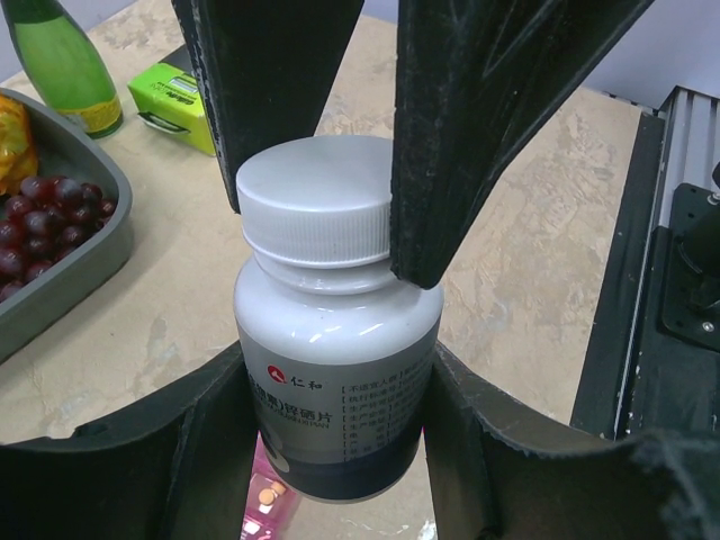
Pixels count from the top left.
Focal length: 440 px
**Question:** Which is closest to the camera between the white pill bottle near (339, 336) and the small green box?
**Answer:** The white pill bottle

**Question:** Tell me if the white pill bottle near (339, 336) is wider than 30 millimeters. Answer yes or no.
**Answer:** Yes

**Question:** longest dimension the white pill bottle near (339, 336)
**Answer:** 96 millimeters

**Question:** How far away from the viewer does the green bottle near (65, 70) sit?
**Answer:** 414 millimeters

